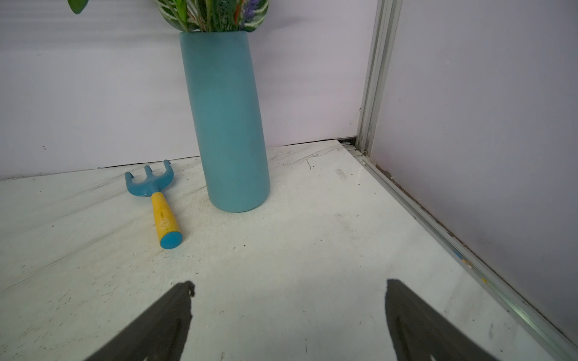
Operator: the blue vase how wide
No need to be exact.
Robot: 81 mm
